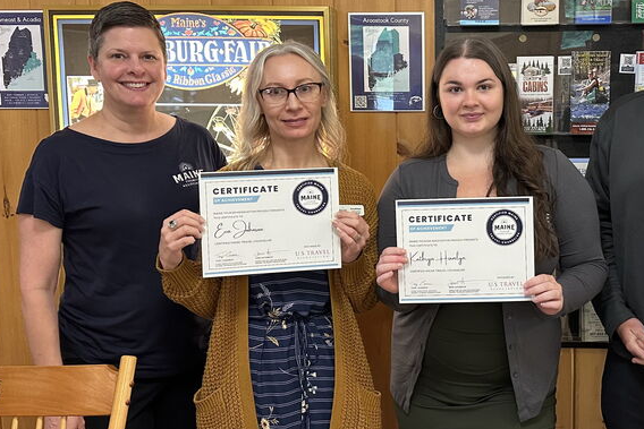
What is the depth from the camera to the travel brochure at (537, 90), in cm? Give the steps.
Edge pixels: (535, 55), (534, 133)
Real span across the view ~ 24.7 cm
Apparent span = sqrt((535 - 534)**2 + (133 - 55)**2) = 78 px
Focal length ~ 720 px
Depth = focal length * real span / apparent span = 720 * 24.7 / 78 = 228.0 cm
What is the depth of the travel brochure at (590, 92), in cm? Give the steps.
Edge pixels: (591, 50), (589, 134)
Real span across the view ~ 26.6 cm
Apparent span = sqrt((591 - 589)**2 + (134 - 50)**2) = 84 px
Depth = focal length * real span / apparent span = 720 * 26.6 / 84 = 228.0 cm
